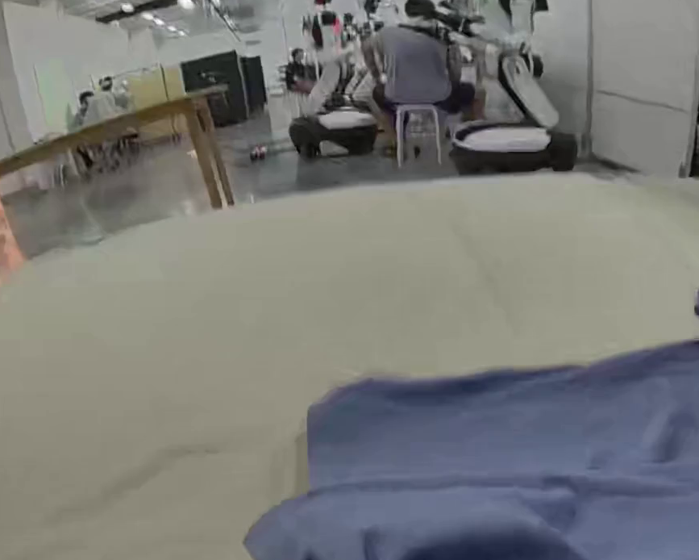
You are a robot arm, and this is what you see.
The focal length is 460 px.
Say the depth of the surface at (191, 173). About 14.7 ft.
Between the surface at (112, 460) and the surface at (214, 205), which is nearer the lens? The surface at (112, 460).
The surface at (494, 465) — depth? About 0.9 ft.
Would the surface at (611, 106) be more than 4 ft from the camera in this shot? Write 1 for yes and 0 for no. 1
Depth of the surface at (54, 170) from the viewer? About 18.8 ft.
